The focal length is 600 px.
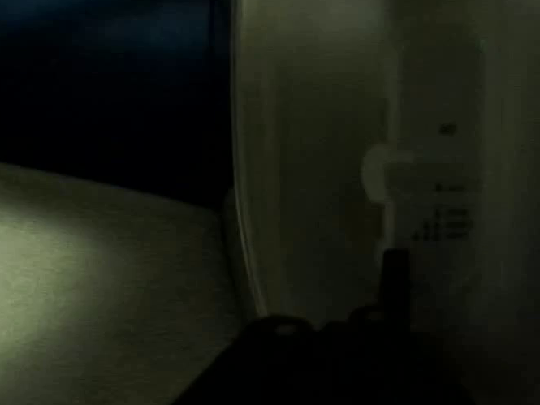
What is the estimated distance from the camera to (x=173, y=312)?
0.214m

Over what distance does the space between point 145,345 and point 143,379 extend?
1.2 centimetres

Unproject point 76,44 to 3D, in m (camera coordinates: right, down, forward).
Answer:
(-0.059, -0.049, 0.198)

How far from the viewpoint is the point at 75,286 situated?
8.10 inches

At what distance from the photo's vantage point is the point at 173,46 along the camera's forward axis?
0.203 meters

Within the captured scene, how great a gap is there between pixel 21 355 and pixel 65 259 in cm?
3.4

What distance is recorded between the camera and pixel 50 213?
0.201 meters

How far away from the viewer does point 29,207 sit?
200mm

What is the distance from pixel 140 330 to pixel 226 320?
0.029 metres

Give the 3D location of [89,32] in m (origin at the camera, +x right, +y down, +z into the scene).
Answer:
(-0.055, -0.053, 0.199)

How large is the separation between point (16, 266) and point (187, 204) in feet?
0.180

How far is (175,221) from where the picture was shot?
20.9 cm

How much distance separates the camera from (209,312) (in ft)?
0.709

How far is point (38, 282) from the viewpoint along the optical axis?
0.668ft

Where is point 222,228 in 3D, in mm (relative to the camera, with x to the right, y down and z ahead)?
(-16, 9, 212)

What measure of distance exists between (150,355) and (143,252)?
37mm

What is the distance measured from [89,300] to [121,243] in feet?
0.070

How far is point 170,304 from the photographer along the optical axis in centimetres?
21.3
